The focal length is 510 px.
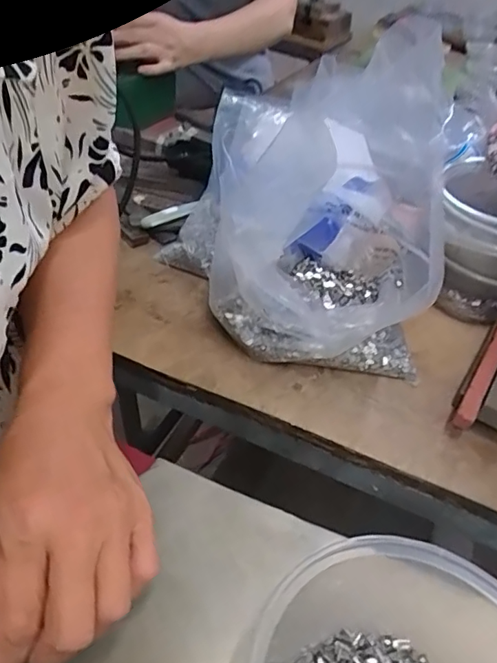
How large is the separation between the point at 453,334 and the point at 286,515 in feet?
0.771

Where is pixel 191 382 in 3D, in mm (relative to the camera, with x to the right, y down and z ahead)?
(-42, 37, 368)

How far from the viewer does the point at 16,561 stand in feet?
0.670

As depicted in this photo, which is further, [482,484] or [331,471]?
[331,471]

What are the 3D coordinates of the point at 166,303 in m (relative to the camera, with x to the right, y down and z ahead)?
(-0.070, -0.024, 0.433)

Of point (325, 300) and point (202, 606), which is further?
point (325, 300)

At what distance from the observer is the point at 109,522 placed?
9.06 inches

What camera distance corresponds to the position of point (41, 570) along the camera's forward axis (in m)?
0.211

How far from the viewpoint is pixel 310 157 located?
42.6 centimetres

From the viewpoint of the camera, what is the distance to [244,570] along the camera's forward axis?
29.8 cm

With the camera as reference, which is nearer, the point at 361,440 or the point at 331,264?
the point at 361,440

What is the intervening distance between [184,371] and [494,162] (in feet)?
1.045

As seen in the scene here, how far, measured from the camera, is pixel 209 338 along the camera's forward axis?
1.321ft

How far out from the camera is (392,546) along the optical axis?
9.66 inches

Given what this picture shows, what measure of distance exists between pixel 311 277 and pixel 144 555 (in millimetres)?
274

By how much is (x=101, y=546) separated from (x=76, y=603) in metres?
0.024

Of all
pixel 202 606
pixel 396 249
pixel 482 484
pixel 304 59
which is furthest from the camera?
pixel 304 59

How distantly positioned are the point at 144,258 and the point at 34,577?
1.025 feet

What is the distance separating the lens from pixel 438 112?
48.4 centimetres

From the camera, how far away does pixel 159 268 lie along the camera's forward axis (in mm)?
466

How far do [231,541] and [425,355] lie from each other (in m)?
0.224

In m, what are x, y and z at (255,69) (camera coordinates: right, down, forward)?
(0.016, -0.627, 1.213)

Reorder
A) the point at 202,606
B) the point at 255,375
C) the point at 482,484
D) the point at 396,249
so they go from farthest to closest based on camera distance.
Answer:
the point at 396,249, the point at 255,375, the point at 482,484, the point at 202,606
